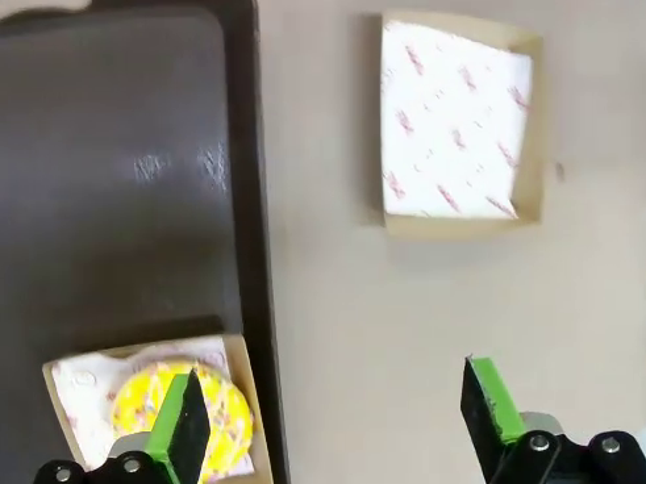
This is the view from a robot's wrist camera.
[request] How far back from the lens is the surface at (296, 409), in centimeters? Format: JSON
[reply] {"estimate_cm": 34.5}
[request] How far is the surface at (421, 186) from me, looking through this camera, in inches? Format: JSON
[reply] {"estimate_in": 13.0}
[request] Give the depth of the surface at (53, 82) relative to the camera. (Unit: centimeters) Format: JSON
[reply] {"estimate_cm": 24.7}
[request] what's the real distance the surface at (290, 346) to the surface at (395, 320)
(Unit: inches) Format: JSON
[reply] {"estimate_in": 3.2}
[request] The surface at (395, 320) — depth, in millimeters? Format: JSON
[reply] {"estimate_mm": 350}
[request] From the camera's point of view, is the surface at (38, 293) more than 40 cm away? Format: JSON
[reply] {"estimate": false}
